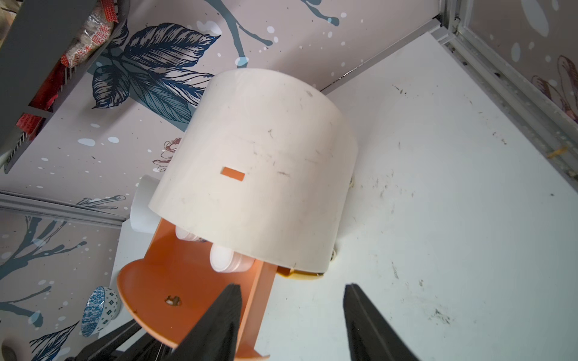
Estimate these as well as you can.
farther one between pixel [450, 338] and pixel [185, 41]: pixel [185, 41]
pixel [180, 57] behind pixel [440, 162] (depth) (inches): 4
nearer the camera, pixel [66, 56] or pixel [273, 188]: pixel [273, 188]
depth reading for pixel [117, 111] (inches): 19
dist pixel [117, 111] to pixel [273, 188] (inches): 21
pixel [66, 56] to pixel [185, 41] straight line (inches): 9
